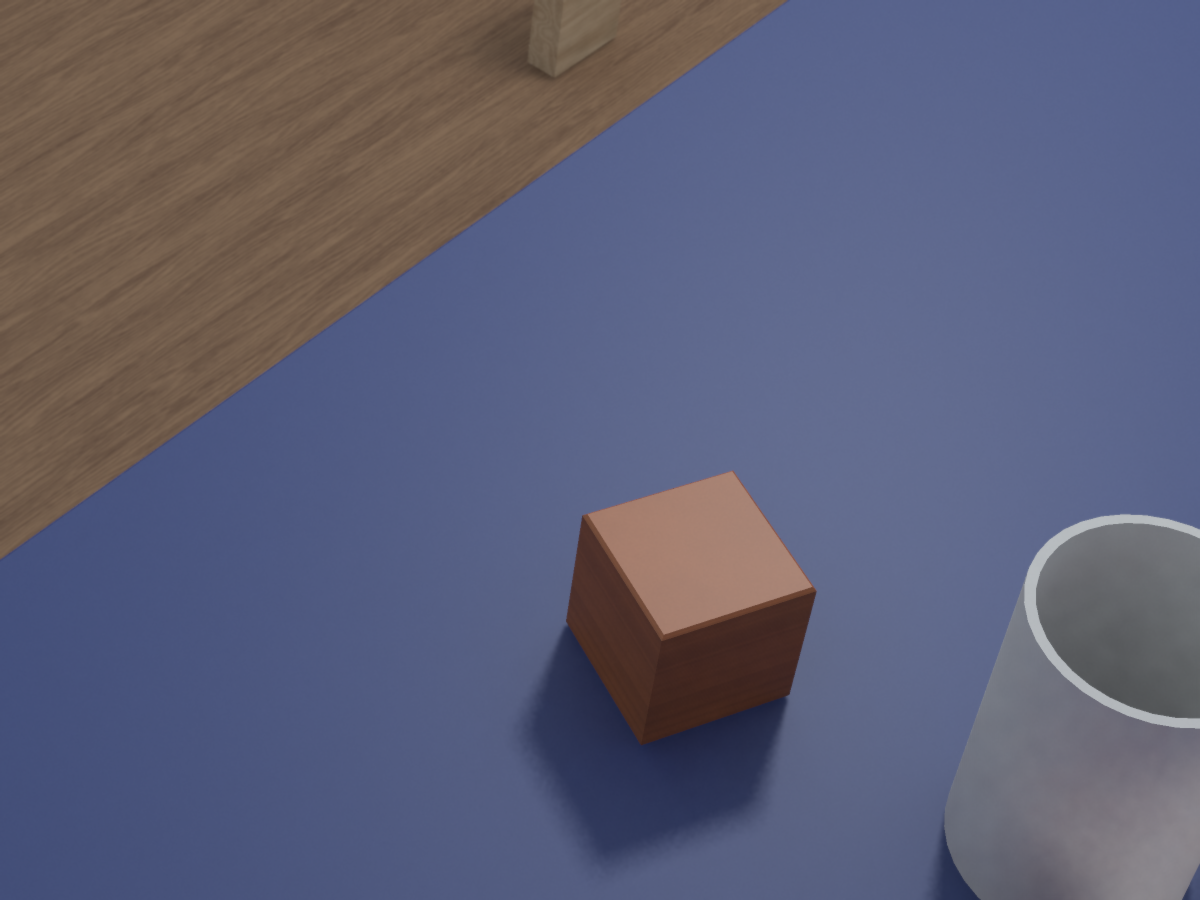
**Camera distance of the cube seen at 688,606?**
67.7 cm

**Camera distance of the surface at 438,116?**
228.3 cm

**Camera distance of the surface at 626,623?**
68.9 cm

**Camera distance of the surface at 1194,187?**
90.6 cm

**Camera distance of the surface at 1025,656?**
62.5 cm

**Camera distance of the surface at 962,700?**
72.8 cm

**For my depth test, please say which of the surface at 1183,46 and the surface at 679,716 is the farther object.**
the surface at 1183,46

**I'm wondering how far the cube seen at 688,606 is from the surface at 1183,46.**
40.5 cm

